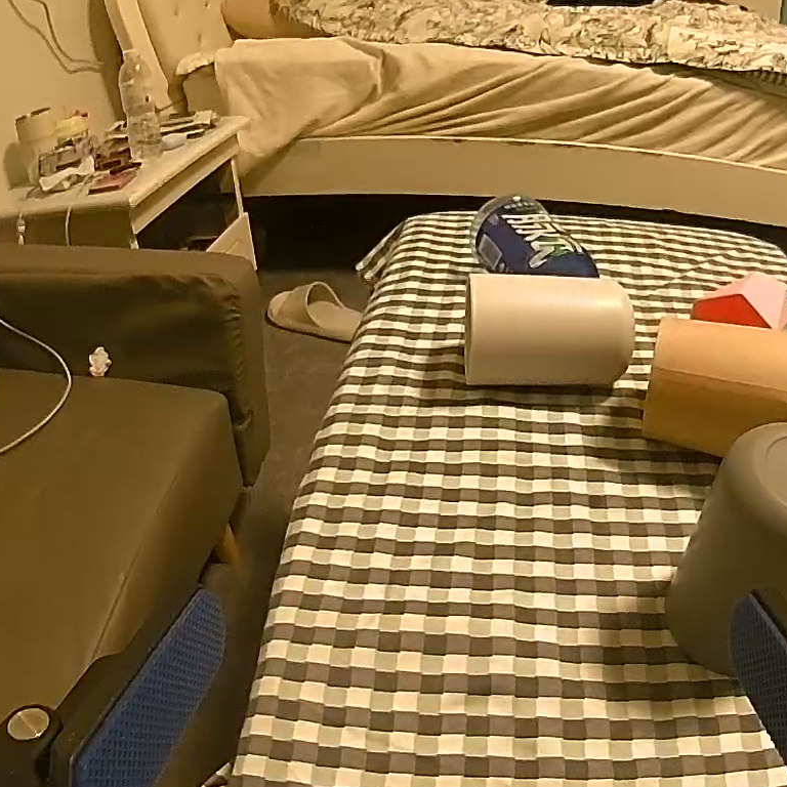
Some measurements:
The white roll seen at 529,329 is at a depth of 14.6 in.
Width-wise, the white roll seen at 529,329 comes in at 2.7 in.
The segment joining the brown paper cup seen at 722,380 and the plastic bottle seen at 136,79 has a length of 42.5 in.
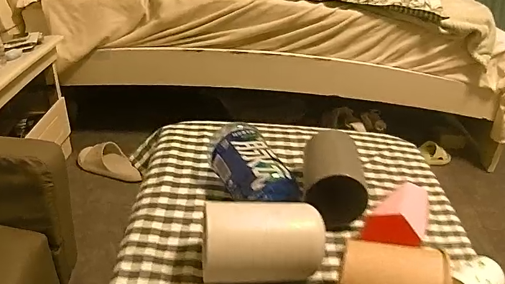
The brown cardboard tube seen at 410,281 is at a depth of 9.8 in.
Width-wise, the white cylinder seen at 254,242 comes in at 2.7 in.
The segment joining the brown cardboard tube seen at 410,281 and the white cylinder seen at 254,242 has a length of 5.0 in.
